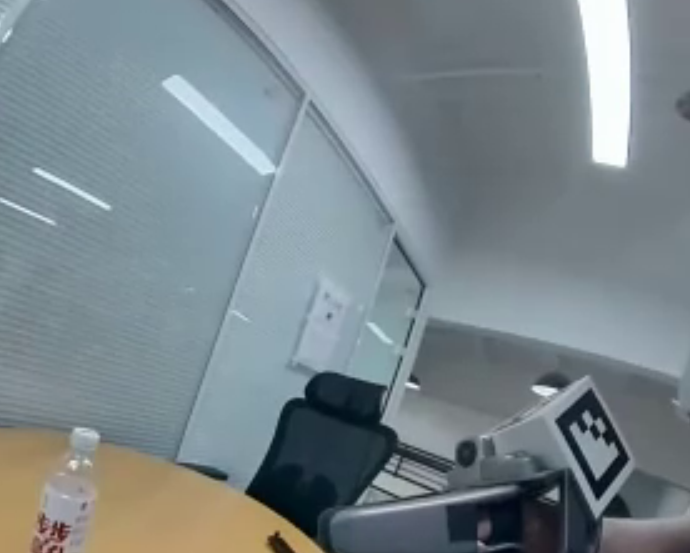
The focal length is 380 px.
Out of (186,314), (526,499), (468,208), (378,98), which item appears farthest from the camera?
(468,208)

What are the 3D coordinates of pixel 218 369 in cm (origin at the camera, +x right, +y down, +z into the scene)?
(-49.3, 35.4, 141.2)

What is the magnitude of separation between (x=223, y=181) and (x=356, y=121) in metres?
0.939

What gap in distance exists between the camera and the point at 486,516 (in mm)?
167

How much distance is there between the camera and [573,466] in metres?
0.178

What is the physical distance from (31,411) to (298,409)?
1.002m

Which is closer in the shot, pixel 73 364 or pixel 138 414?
pixel 73 364

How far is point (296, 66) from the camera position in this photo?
1669 millimetres

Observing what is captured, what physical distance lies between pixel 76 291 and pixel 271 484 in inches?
38.40

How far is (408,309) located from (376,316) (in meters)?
0.517

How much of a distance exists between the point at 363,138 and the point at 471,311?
1.546m

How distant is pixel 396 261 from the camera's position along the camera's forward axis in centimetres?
268.9

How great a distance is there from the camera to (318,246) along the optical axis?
1.916 m

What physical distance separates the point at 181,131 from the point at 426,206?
75.88 inches

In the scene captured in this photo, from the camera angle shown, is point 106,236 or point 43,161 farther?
point 106,236

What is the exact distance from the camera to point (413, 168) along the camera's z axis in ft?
8.619

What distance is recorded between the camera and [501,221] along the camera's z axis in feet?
10.420

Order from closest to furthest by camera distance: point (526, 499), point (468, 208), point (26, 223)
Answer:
point (526, 499) < point (26, 223) < point (468, 208)

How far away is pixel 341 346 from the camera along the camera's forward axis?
217.5cm

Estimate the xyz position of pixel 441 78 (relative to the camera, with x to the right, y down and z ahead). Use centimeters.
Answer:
(60.3, -119.6, 238.8)

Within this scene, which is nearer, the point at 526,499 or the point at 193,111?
the point at 526,499

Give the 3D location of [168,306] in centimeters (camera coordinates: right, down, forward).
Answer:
(-59.3, 8.0, 120.8)

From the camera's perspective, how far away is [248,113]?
149.4cm
